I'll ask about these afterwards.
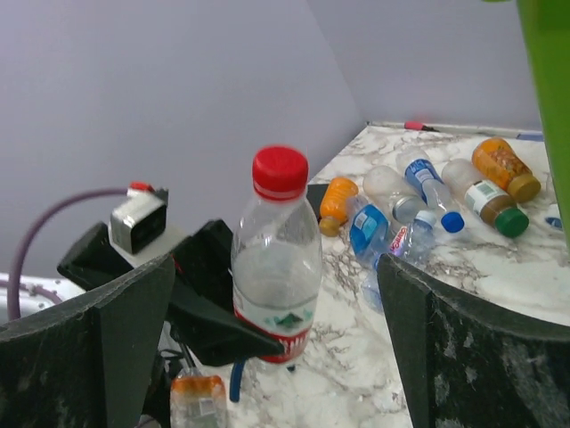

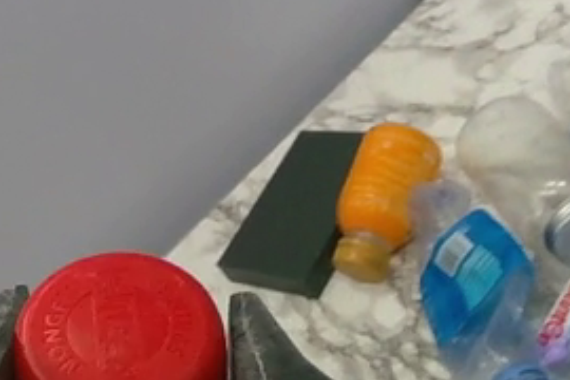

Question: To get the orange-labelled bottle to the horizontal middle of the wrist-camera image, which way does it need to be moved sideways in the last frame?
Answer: Left.

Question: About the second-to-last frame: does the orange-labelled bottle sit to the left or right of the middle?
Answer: Right.

